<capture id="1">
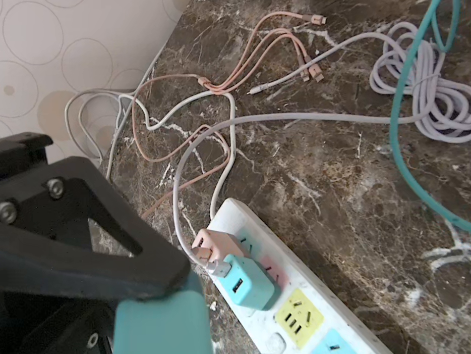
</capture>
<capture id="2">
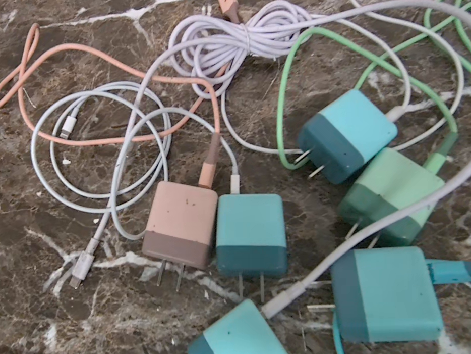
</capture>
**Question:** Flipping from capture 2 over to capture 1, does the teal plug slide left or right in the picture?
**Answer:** Left

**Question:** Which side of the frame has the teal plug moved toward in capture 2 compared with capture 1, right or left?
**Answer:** Right

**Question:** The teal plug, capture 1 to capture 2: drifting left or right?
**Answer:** Right

